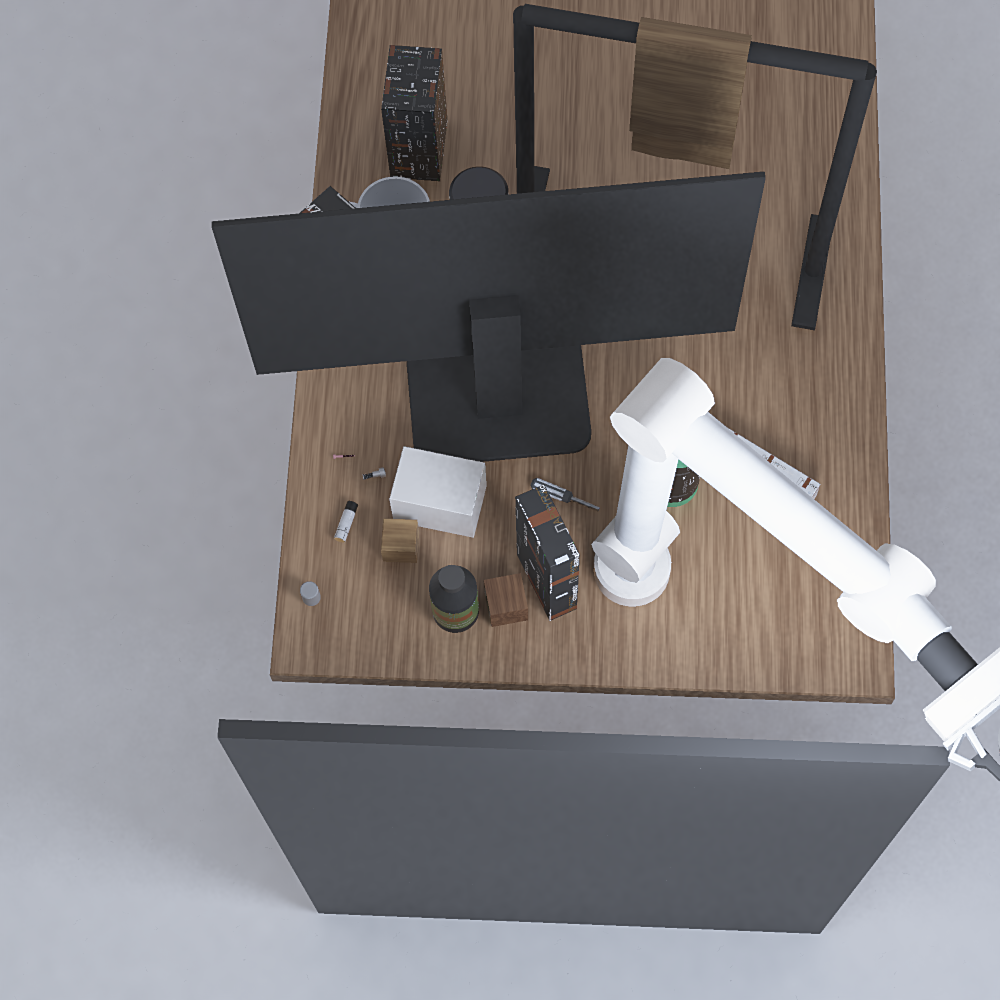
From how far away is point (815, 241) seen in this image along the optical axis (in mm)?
2464

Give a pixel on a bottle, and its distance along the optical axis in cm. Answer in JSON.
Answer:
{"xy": [454, 598], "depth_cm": 230.1}

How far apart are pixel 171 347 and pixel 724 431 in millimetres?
1640

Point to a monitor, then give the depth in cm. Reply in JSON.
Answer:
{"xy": [493, 296], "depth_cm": 224.0}

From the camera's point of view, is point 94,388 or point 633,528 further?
point 94,388

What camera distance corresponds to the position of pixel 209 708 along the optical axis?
3.16 m

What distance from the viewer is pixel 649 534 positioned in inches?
87.47

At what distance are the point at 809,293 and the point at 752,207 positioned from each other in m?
0.45

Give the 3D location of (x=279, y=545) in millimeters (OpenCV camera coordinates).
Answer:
(-358, 74, 3261)

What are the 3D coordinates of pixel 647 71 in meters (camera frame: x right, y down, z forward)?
(0.161, -0.468, 2.195)

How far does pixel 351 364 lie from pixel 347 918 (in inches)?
40.92

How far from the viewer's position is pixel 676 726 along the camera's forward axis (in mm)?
3137

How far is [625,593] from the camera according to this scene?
2.37 m

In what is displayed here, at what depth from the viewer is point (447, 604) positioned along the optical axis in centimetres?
230.7

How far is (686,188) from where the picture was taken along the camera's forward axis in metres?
2.06

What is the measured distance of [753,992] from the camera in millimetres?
2985

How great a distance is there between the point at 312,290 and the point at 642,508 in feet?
1.41

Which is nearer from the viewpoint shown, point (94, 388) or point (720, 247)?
point (720, 247)

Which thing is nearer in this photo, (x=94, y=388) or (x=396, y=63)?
(x=396, y=63)
